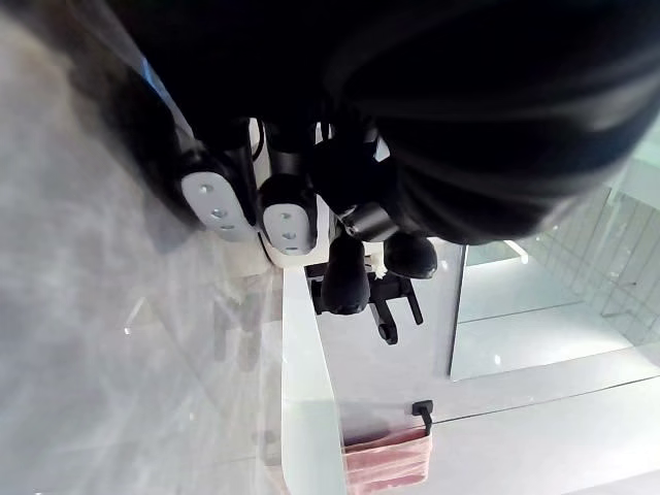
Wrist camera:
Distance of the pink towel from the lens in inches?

40.2

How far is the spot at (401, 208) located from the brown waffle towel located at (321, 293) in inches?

Not visible.

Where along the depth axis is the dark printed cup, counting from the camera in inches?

Dark printed cup not visible.

